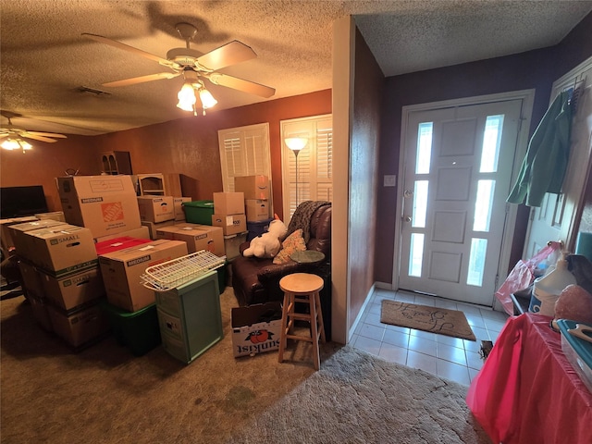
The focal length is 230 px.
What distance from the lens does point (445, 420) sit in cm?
135

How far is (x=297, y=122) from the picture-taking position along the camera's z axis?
3008 mm

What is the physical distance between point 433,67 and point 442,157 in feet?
2.87

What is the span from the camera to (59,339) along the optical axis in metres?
2.05

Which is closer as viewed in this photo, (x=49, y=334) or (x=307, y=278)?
(x=307, y=278)

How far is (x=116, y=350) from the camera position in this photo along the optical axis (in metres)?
1.93

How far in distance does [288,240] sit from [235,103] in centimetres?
214

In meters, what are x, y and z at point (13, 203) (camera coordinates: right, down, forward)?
(-5.28, -0.34, 4.34)

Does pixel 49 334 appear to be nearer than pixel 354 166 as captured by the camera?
No

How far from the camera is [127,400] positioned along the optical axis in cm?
149

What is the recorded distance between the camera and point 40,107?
3.20 metres

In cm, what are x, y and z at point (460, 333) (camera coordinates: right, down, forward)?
(145, 99, 205)

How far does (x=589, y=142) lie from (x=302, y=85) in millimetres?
2374

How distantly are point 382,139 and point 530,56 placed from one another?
129 centimetres

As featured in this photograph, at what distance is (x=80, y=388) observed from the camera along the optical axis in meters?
1.58

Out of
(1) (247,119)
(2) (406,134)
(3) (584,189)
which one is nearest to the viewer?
(3) (584,189)

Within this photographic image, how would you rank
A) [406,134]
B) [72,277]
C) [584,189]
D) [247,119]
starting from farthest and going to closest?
[247,119]
[406,134]
[72,277]
[584,189]

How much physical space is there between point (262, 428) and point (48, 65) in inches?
131

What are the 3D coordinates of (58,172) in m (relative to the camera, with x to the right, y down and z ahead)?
(-5.06, -1.06, 4.95)

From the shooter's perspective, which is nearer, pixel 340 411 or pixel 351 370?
pixel 340 411

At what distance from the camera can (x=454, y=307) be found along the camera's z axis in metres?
2.46

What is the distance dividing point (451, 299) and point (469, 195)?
3.80ft

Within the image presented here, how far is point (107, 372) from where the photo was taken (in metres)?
1.71
